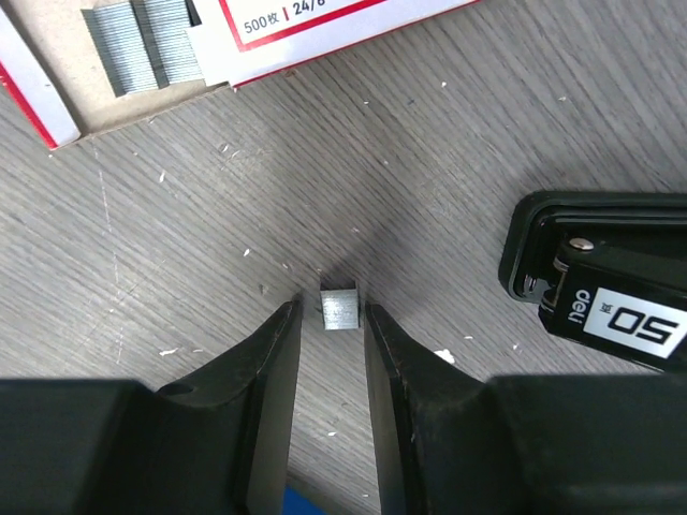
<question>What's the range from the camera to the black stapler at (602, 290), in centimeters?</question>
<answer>about 10.1cm</answer>
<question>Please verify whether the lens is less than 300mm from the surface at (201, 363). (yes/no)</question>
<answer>yes</answer>
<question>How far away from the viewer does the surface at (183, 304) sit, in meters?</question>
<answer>about 0.151m</answer>
